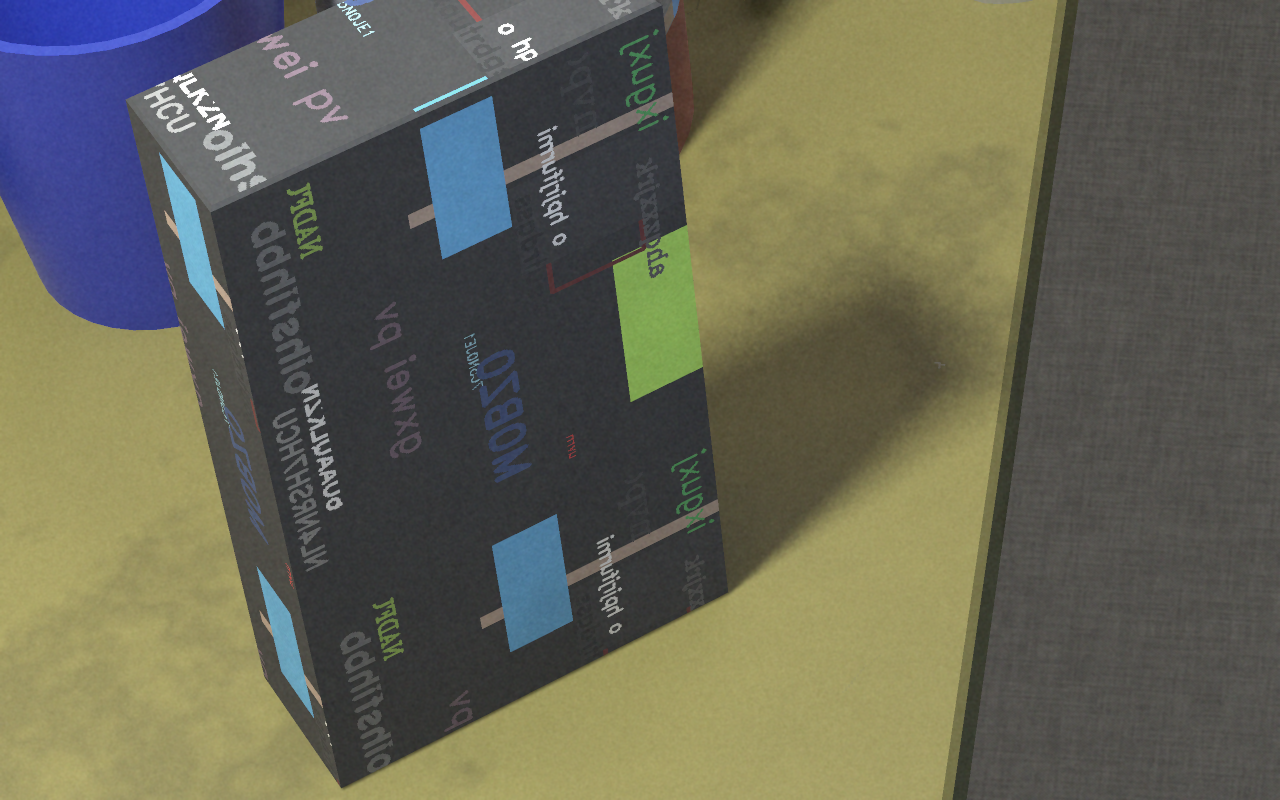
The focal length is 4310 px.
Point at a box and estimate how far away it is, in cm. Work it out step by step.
Pixel: (440, 350)
Endpoints: (204, 427), (696, 309)
Span in pixels = √((696 − 204)² + (427 − 309)²) = 506 px
True span ≈ 10.4 cm
Depth = focal length × true span / span in pixels = 4310 × 10.4 / 506 = 88.6 cm
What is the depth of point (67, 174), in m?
0.983
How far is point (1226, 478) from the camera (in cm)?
194.8
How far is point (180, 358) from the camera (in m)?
1.023
